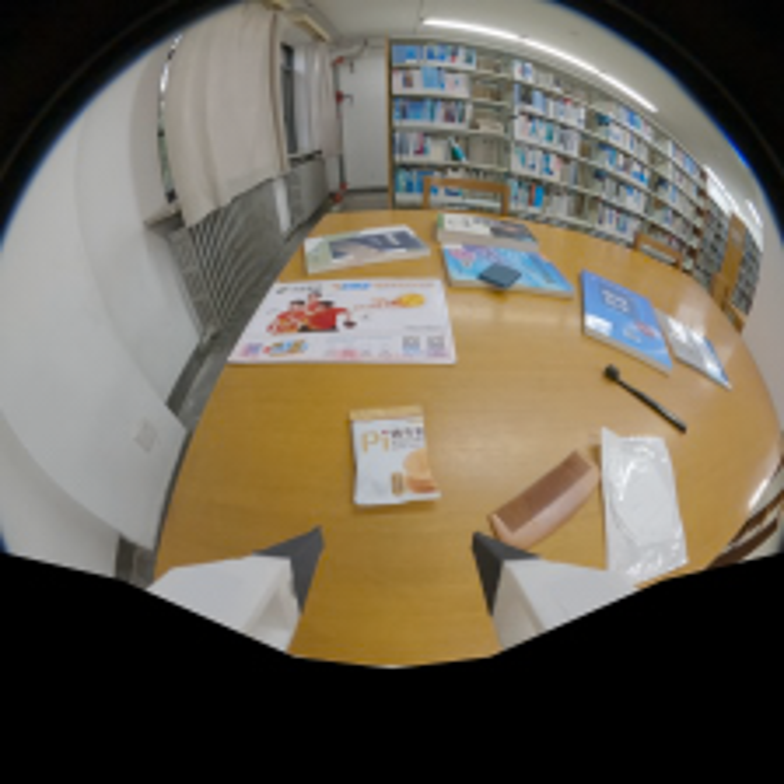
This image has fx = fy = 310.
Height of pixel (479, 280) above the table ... 16 mm
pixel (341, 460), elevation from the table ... 0 mm
